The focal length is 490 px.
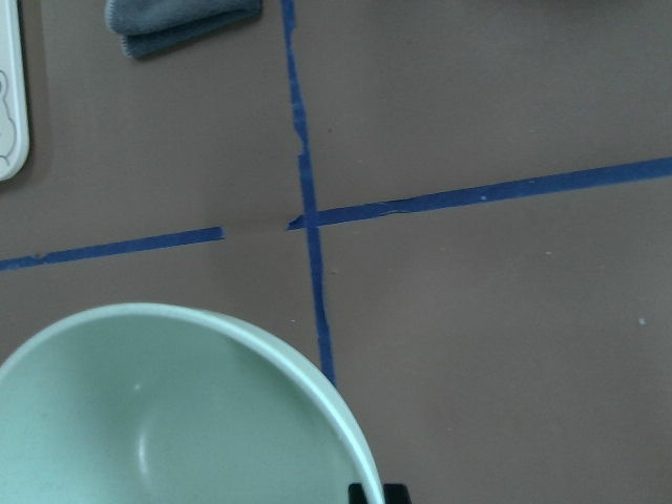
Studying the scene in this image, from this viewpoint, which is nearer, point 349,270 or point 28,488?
point 28,488

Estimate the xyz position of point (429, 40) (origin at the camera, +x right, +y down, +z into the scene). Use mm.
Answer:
(57, -130, 300)

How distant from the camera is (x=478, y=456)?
29.4 cm

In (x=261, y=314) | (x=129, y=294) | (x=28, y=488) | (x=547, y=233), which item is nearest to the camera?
(x=28, y=488)

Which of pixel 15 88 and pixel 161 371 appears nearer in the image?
pixel 161 371

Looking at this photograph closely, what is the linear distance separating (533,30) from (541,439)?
9.27 inches

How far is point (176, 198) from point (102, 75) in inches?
5.04

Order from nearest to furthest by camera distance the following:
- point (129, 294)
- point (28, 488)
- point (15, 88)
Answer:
point (28, 488)
point (129, 294)
point (15, 88)

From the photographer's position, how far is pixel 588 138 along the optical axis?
0.27 meters

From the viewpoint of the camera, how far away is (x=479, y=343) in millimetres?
293

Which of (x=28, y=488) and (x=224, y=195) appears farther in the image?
(x=224, y=195)

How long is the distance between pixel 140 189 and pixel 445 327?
25.8 cm

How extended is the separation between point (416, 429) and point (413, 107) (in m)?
0.20

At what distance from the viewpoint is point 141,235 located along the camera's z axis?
38.7 centimetres

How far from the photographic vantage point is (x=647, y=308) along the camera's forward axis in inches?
10.27

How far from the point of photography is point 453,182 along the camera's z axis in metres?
0.30

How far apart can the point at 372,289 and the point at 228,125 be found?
160 millimetres

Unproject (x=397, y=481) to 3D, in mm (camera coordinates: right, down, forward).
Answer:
(39, 149, 313)

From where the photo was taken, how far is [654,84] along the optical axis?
0.845 ft

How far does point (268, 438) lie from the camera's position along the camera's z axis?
0.19 metres

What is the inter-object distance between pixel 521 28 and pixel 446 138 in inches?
2.89

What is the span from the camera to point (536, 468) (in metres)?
0.28

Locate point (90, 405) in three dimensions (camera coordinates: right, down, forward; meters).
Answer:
(-0.095, 0.060, 0.186)
